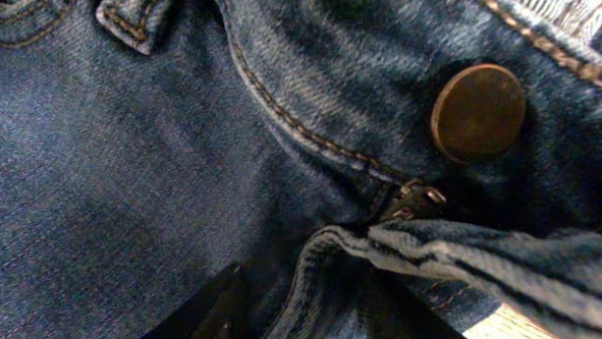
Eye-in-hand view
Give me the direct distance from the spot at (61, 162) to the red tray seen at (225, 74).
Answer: I can't tell, because I don't see any red tray.
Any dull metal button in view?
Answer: yes
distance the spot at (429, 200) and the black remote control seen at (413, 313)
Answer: I can't tell, because I don't see any black remote control.
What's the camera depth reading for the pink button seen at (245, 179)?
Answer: I don't see the pink button anywhere in the frame.
